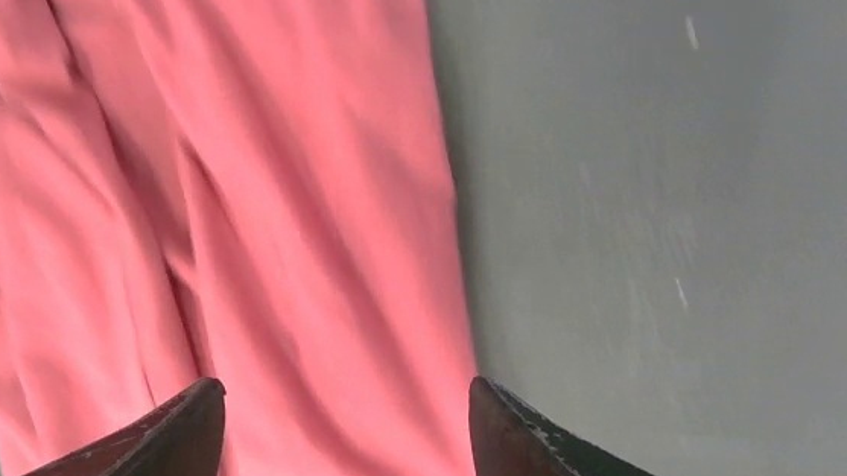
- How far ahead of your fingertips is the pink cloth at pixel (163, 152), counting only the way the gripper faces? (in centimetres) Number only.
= 10.3
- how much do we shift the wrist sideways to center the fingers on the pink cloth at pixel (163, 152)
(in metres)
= left: 0.068
